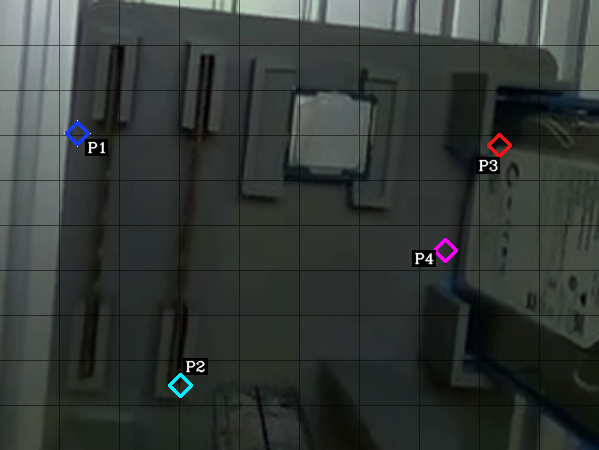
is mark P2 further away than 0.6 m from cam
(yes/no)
No
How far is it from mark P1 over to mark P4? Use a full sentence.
A straight line from mark P1 to mark P4 would be 0.166 m long.
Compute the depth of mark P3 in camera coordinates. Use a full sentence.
Measured from the camera, mark P3 is 0.364 m away.
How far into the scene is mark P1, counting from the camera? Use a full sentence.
The distance between the camera and mark P1 comes out to 0.363 m.
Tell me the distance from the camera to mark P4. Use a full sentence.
The camera is separated from mark P4 by 0.398 m.
